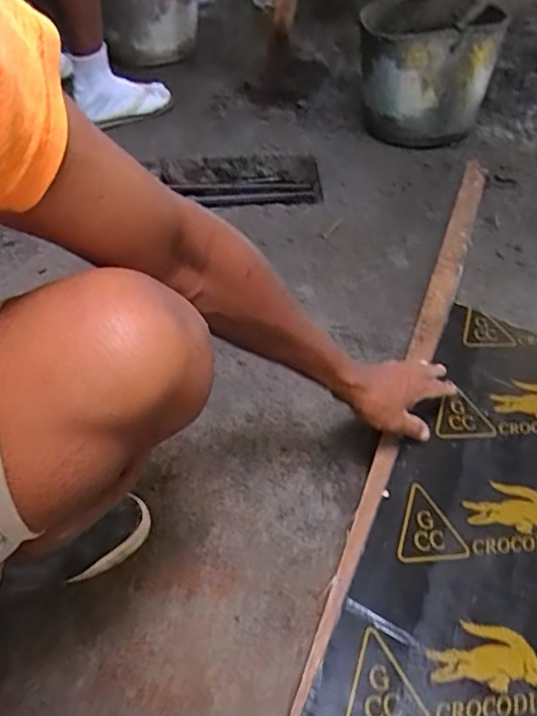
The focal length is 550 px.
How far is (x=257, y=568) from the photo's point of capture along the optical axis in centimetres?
60.9

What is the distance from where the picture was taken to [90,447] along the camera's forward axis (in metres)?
0.331

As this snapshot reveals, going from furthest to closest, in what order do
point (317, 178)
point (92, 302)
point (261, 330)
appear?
point (317, 178) → point (261, 330) → point (92, 302)

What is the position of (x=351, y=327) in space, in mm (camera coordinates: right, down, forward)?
(131, -47, 865)

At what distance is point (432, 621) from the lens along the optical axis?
52.6cm

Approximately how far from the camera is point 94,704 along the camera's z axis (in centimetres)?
52.1

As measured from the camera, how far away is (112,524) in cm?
59.2

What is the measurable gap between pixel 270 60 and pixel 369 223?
534 millimetres

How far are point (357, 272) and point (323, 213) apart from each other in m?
0.170

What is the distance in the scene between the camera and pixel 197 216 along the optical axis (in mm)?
416

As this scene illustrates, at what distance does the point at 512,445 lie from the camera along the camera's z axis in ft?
2.152

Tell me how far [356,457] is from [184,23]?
127.3cm

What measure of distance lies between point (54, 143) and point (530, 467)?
1.964 feet

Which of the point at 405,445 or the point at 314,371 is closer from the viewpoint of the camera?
the point at 314,371

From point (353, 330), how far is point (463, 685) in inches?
20.07

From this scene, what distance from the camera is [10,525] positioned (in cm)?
35.3

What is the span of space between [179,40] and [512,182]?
90.0 cm

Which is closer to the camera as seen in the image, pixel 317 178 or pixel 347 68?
pixel 317 178

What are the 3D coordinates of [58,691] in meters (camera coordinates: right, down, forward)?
(-0.205, 0.326, 0.528)

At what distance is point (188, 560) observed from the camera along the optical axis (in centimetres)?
61.4

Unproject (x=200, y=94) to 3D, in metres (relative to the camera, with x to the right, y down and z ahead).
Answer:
(-0.164, -0.634, 1.365)

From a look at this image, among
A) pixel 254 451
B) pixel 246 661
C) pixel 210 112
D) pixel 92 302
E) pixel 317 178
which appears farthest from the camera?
pixel 210 112

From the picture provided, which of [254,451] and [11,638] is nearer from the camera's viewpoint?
[11,638]
